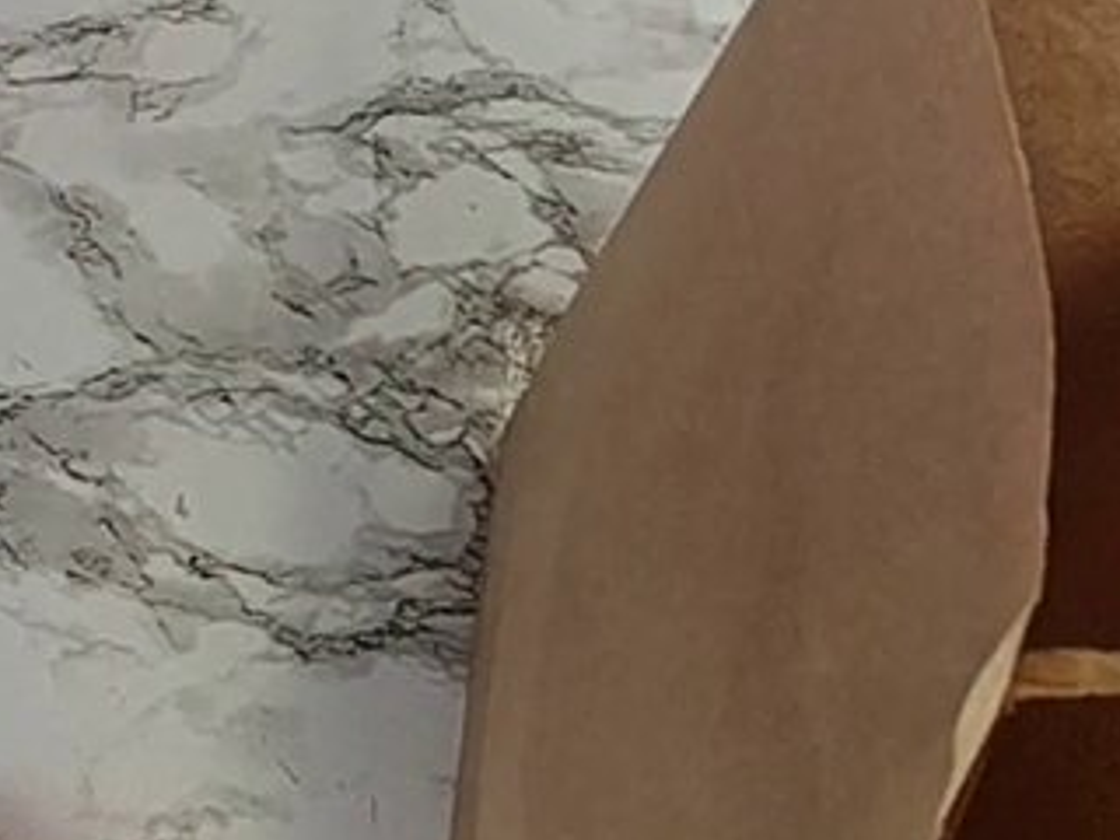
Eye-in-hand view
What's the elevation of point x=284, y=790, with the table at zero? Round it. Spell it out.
zero centimetres
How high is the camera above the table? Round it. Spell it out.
thirty-nine centimetres
